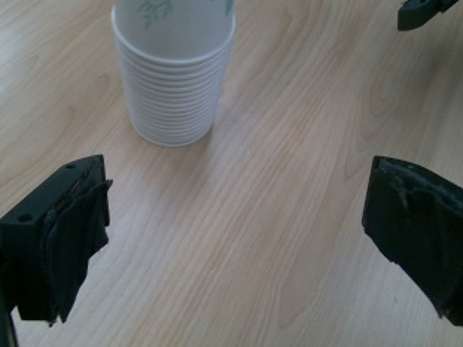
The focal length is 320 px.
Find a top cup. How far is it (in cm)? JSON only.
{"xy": [174, 23], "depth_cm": 15.8}
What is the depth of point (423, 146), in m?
0.29
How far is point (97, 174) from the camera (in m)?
0.09
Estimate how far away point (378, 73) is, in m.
0.32
